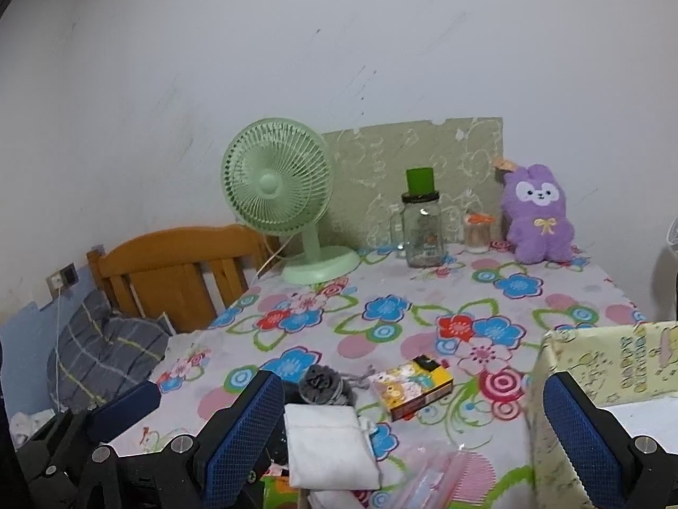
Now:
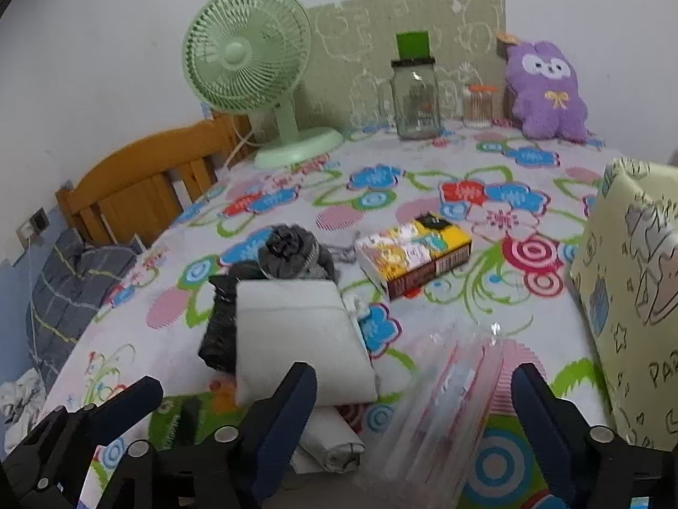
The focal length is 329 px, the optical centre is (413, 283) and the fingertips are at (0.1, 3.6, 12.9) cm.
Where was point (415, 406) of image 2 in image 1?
[402, 493]
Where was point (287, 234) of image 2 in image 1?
[321, 373]
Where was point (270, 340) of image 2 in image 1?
[311, 447]
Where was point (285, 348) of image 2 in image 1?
[321, 453]
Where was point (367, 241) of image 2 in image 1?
[377, 377]
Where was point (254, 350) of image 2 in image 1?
[301, 453]
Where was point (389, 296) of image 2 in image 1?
[392, 418]
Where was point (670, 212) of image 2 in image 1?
[598, 359]
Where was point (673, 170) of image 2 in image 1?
[599, 329]
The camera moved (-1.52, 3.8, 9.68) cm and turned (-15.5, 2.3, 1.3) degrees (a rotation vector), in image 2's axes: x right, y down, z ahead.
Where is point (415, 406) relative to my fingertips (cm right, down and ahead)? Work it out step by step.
Same point in image 1: (402, 493)
Lens distortion: too large to triangulate
Depth by eye ≈ 15.7 cm
Right of the camera ≈ 0.1 cm
Down from the camera ≈ 6.2 cm
From the fingertips = (right, down, depth) − fingertips = (0.1, 6.2, 15.7) − (0.1, 3.6, 12.9) = (0.0, 2.6, 2.8) cm
Between the fingers? no
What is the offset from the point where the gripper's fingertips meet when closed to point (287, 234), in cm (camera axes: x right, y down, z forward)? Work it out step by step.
Same point in image 1: (321, 373)
Lens distortion: too large to triangulate
Depth by eye ≈ 20.1 cm
Right of the camera ≈ -8.2 cm
Down from the camera ≈ -3.1 cm
From the fingertips = (right, down, depth) − fingertips = (-8.2, -3.1, 20.1) − (0.1, 3.6, 12.9) = (-8.3, -6.7, 7.2) cm
Between the fingers? no
